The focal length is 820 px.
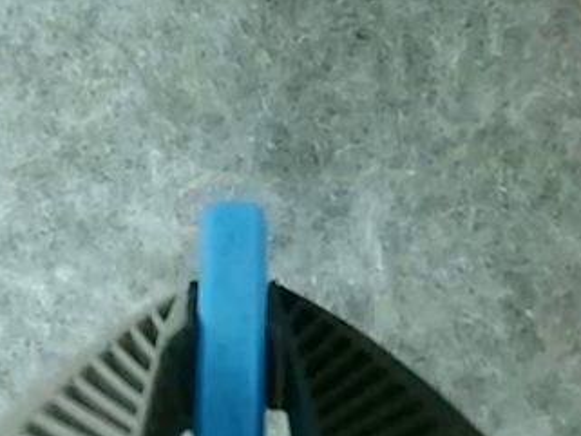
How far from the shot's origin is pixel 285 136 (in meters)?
0.158

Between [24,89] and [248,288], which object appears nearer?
[248,288]

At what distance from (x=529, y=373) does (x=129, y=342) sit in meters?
0.089

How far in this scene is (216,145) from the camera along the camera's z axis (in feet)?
0.521

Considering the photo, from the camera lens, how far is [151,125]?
158 millimetres

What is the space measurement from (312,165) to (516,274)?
0.046 m

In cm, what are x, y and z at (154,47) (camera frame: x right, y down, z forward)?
(-2.6, -3.2, 15.6)

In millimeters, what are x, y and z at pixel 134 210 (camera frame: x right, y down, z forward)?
(-31, -1, 162)

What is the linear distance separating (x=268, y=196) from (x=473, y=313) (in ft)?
0.155

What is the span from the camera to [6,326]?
16.7 centimetres

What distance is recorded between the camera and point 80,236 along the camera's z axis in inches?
6.41

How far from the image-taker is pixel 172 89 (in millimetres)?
157

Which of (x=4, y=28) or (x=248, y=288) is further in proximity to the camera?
(x=4, y=28)

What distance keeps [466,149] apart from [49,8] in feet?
0.275

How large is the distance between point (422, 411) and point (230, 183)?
72mm

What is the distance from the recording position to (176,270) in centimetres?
16.4

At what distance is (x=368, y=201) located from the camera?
161 mm

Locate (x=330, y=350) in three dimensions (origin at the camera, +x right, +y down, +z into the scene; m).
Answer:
(0.006, 0.018, 0.115)

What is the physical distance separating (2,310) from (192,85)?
0.195ft

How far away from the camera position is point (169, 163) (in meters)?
0.160

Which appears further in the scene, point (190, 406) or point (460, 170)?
point (460, 170)
